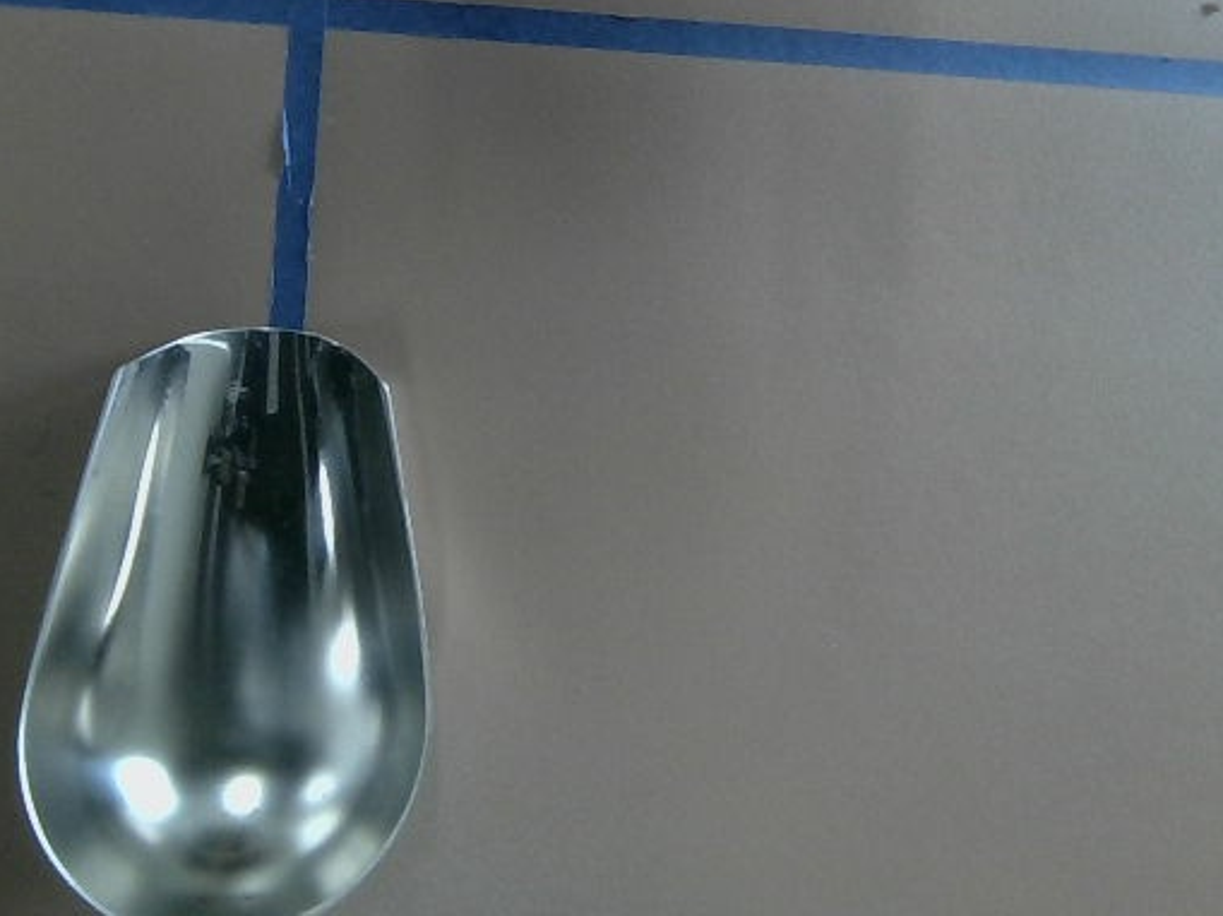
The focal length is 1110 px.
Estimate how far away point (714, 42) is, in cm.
31.8
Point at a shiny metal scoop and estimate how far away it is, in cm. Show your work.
Location: (224, 724)
Edge pixels: (44, 622), (421, 622)
Span in the image = 421 - 44 = 377 px
Real span: about 9.4 cm
Depth = focal length * real span / span in the image = 1110 * 9.4 / 377 = 27.7 cm
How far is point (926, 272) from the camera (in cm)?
32.2
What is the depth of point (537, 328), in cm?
31.5
